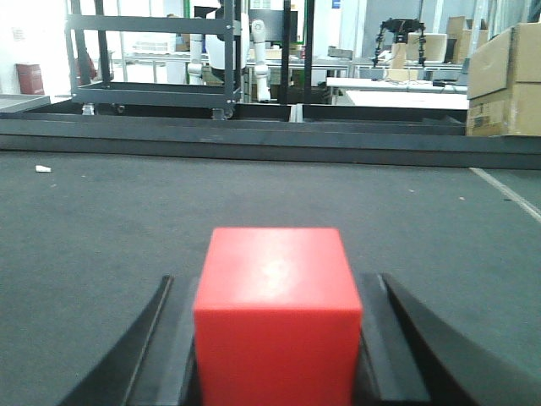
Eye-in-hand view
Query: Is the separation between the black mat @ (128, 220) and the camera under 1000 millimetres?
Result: yes
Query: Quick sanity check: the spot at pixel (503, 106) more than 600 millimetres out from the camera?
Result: yes
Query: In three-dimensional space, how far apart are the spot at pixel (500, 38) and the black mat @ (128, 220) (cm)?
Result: That's roughly 93.5 centimetres.
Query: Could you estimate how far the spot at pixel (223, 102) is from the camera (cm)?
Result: Maybe 167.1 centimetres.
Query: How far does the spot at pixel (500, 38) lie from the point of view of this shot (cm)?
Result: Looks like 100.0 centimetres.
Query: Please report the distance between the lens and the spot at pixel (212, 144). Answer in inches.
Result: It's about 40.6 inches away.
